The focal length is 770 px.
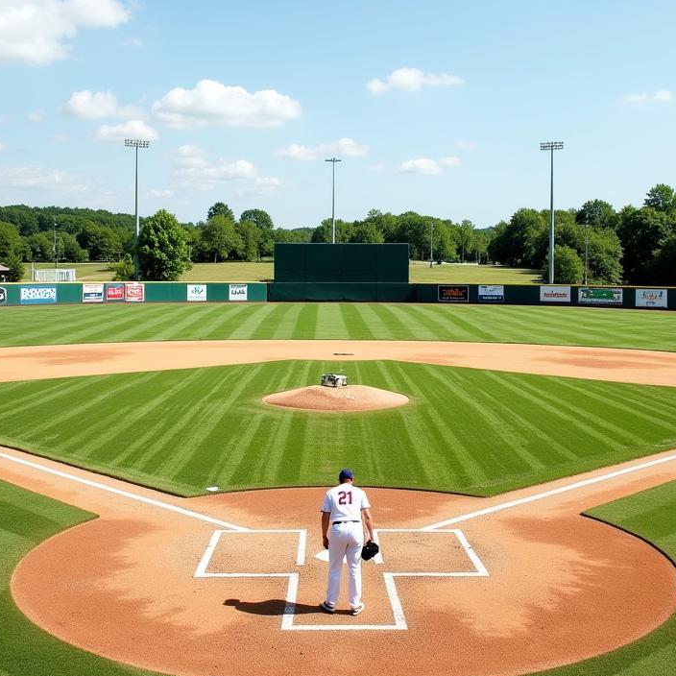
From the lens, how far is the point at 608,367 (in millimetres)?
30119

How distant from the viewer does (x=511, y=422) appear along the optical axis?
775 inches

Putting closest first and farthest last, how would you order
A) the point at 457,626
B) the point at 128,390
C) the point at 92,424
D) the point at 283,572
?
1. the point at 457,626
2. the point at 283,572
3. the point at 92,424
4. the point at 128,390

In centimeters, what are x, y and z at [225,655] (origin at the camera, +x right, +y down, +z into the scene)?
(-117, 330, 831)

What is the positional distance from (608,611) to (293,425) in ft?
34.9

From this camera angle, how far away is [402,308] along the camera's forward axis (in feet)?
184

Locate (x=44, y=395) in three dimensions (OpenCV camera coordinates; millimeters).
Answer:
(-8787, 1696, 23465)

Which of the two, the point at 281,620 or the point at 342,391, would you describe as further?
the point at 342,391

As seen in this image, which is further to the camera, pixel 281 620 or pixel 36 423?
pixel 36 423

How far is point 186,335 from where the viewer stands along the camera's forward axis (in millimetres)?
40595

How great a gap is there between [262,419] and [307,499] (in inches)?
247

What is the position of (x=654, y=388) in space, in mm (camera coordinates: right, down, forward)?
(10283, 1629, 25221)

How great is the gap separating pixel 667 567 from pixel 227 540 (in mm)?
6231

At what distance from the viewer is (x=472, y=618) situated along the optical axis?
30.1 ft

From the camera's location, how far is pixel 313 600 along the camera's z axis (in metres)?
9.61

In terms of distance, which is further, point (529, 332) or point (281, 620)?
point (529, 332)

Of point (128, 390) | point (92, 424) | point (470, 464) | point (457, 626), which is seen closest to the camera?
point (457, 626)

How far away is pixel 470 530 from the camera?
1227 centimetres

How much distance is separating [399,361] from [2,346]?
18.7 metres

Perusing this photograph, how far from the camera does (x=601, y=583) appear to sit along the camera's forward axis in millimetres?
10246

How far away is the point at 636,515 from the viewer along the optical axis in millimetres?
12826

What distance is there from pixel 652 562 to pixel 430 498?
13.3 ft

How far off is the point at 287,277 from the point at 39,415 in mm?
39939
